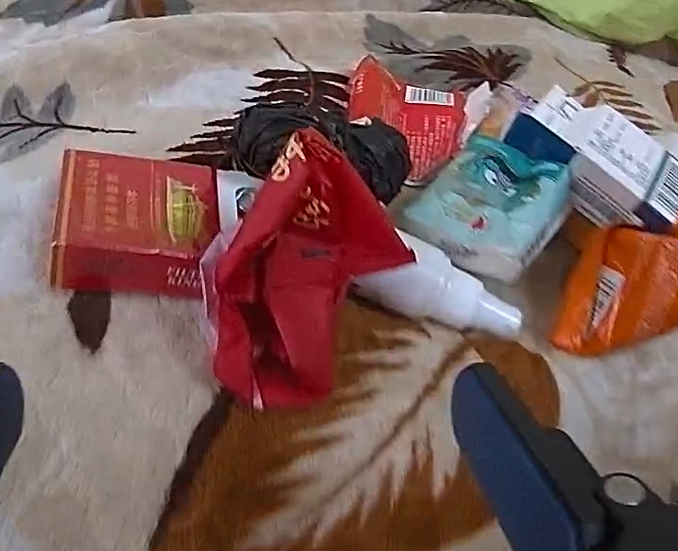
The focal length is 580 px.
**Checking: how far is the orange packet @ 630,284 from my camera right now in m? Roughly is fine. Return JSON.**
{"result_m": 0.23}

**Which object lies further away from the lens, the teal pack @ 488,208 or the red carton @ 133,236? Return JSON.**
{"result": "teal pack"}

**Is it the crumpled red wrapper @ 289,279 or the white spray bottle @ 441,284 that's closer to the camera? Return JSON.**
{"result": "crumpled red wrapper"}

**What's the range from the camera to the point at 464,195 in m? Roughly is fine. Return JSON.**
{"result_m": 0.24}

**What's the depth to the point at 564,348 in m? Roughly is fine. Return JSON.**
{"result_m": 0.25}

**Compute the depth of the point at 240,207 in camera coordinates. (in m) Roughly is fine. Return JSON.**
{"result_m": 0.22}

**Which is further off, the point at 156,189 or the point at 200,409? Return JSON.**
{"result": "point at 156,189"}

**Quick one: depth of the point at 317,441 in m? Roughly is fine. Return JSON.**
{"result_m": 0.18}

